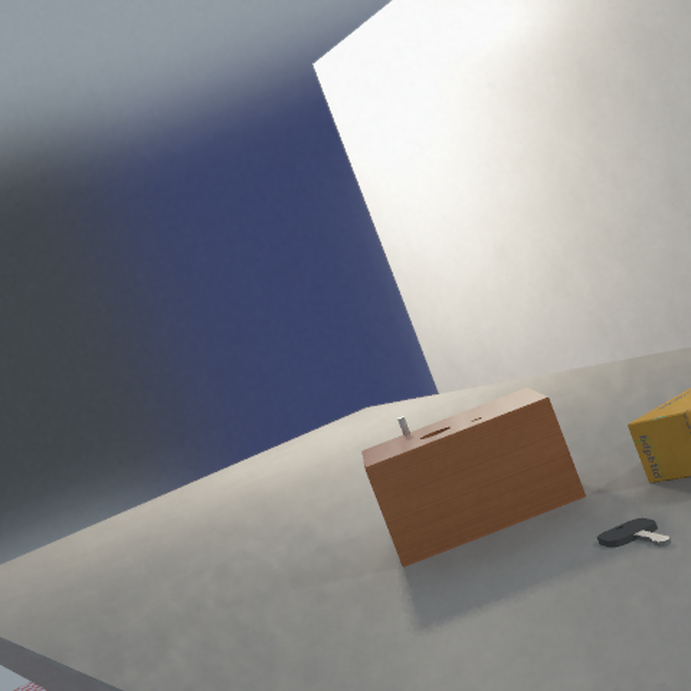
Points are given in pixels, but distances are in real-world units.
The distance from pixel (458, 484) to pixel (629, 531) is 14.7 cm.
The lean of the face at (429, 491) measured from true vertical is 0°.
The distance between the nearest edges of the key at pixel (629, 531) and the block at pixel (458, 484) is 10.9 cm.
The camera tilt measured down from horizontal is 2°.
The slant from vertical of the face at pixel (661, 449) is 0°.
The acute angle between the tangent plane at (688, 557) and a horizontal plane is 0°.
